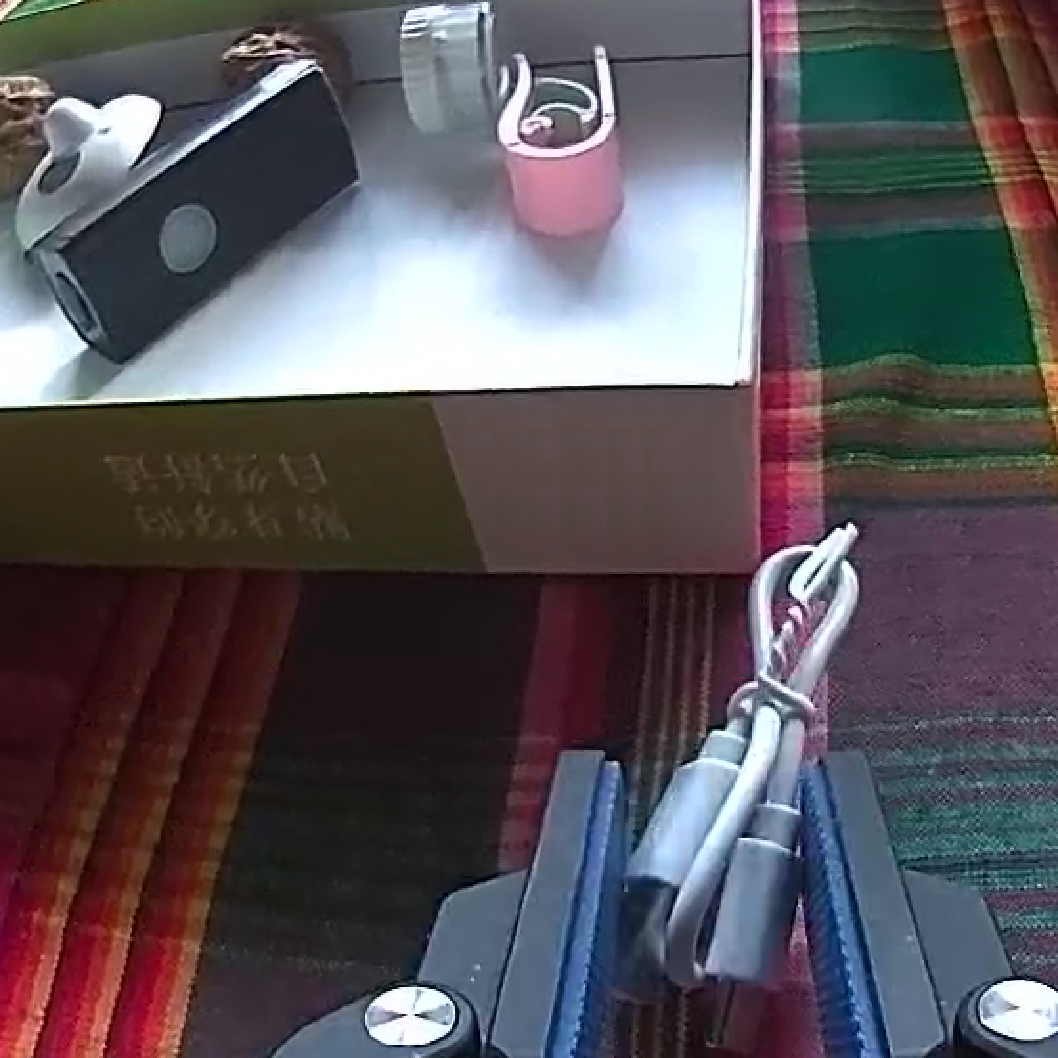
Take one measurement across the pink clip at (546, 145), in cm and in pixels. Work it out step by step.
Physical size ≈ 2.1 cm
Opposite edges: (502, 149), (616, 139)
Size in the image = √((616 - 502)² + (149 - 139)²) = 114 px
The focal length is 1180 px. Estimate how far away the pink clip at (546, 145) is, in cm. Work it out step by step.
Distance = focal length × physical size / size in the image = 1180 × 2.1 / 114 = 21.7 cm
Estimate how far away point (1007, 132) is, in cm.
23.0
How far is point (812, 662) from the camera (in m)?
0.133
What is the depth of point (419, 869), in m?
0.135
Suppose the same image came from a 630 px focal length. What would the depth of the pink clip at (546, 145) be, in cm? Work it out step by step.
Distance = focal length × physical size / size in the image = 630 × 2.1 / 114 = 11.6 cm
